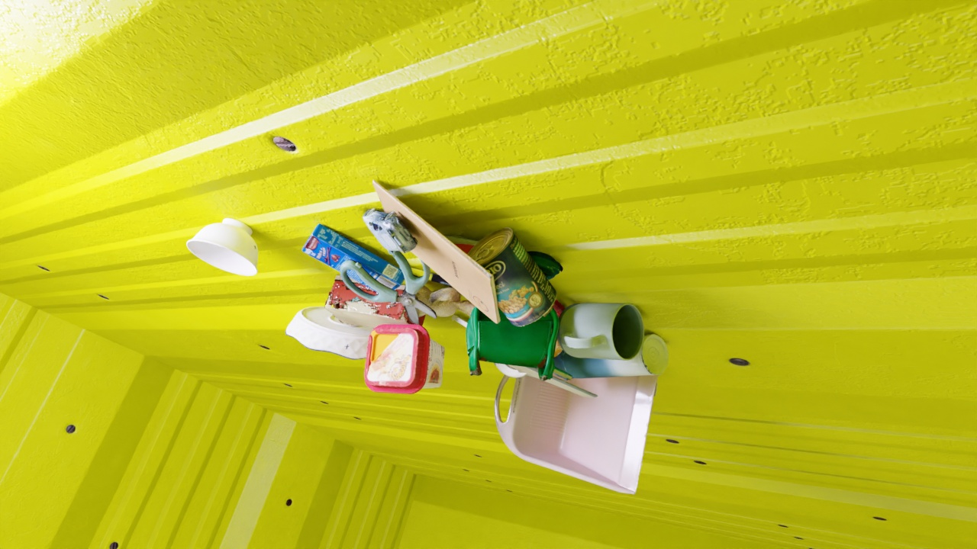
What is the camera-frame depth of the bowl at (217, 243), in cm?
115.6
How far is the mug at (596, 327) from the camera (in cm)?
101.6
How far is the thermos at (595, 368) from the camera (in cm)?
115.8
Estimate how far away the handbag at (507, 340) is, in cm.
101.2
